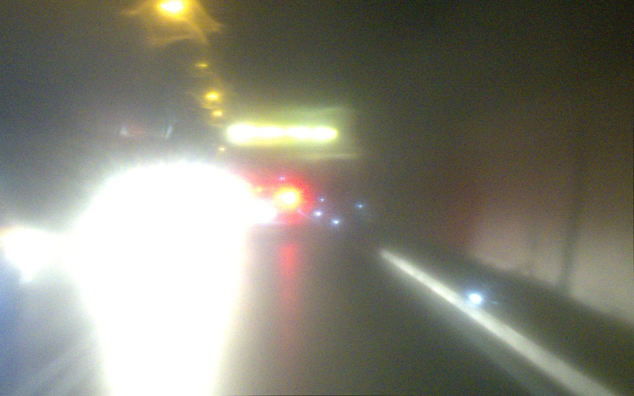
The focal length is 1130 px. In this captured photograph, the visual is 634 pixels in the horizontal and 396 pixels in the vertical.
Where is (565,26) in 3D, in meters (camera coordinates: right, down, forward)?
(3.07, -2.04, 13.86)

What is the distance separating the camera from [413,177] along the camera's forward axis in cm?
7697

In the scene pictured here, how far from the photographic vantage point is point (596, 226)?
1340 centimetres

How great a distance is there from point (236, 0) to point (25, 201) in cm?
6577

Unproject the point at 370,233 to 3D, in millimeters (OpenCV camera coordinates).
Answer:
(3816, 2680, 77056)

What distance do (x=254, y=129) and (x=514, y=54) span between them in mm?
60342

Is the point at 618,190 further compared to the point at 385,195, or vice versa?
the point at 385,195

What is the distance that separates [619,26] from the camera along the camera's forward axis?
1206 centimetres

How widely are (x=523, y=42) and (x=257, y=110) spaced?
6126 cm

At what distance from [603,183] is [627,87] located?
4.01 ft

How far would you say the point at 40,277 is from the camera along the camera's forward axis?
460 inches

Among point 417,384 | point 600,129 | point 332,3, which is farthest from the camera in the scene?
point 332,3

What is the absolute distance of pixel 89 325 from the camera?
33.2 feet

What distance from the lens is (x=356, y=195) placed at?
7713 cm

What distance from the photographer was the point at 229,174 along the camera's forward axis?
252 ft

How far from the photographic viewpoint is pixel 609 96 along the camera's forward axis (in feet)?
39.1

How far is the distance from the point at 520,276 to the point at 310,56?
6183 centimetres

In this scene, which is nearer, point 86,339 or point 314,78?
point 86,339

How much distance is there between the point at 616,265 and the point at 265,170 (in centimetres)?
6545

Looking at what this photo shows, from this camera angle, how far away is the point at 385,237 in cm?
7705

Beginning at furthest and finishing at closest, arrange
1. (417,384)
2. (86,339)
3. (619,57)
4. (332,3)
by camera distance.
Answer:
(332,3) > (619,57) > (86,339) > (417,384)

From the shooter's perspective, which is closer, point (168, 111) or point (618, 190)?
point (618, 190)

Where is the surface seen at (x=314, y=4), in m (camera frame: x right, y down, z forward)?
(-0.03, -12.69, 76.09)
